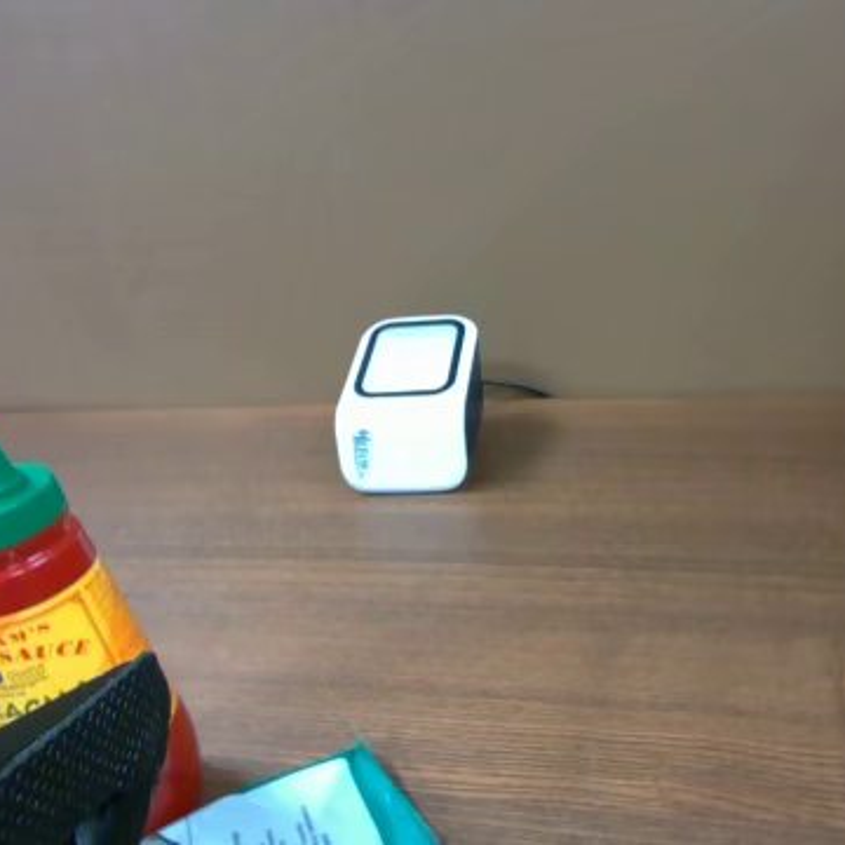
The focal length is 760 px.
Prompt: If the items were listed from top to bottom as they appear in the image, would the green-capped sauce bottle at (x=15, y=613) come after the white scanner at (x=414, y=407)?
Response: yes

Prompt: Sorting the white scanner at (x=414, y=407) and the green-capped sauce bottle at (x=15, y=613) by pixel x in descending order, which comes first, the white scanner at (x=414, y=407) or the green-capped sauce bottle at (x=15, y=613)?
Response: the white scanner

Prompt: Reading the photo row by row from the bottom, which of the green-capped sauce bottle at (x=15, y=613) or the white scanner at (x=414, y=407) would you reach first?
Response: the green-capped sauce bottle

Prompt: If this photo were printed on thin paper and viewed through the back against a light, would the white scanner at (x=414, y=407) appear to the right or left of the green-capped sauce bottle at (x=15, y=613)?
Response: left

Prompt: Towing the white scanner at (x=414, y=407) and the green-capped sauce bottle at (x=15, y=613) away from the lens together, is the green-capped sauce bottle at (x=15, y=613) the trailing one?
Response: yes

